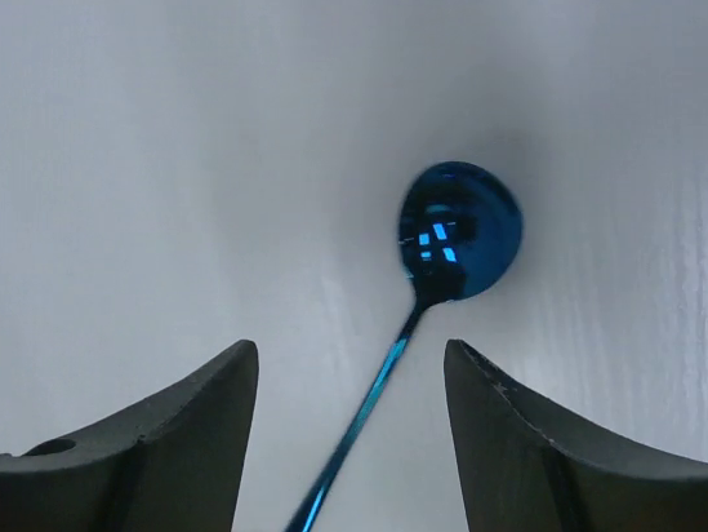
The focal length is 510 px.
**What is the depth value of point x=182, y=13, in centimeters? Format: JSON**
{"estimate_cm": 18.7}

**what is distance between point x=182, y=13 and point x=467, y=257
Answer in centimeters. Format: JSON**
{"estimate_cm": 13.7}

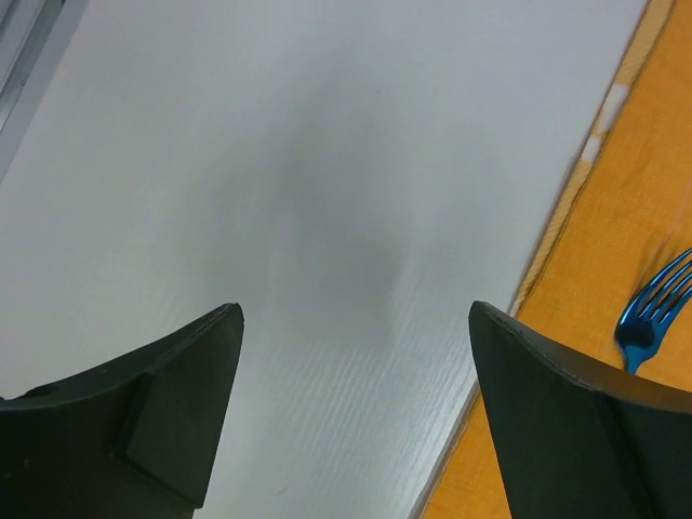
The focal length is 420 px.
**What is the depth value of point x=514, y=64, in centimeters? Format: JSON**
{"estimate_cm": 19.8}

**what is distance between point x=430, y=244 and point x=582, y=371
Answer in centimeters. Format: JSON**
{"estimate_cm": 11.7}

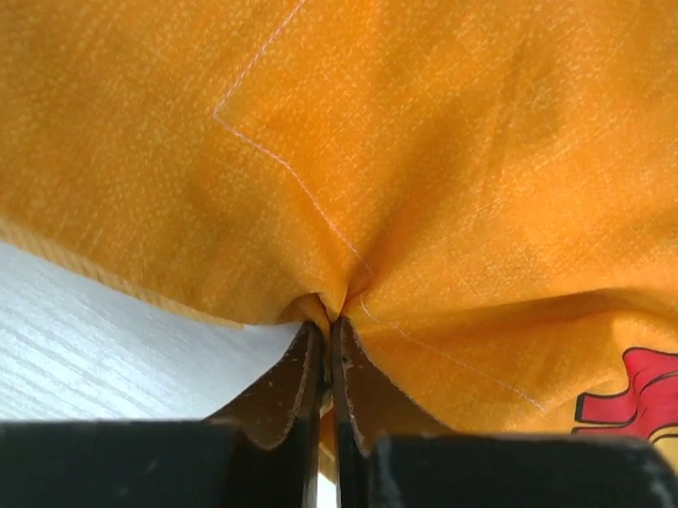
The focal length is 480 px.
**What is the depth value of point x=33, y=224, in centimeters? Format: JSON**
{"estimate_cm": 11.2}

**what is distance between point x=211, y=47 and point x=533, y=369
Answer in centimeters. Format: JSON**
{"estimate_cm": 13.8}

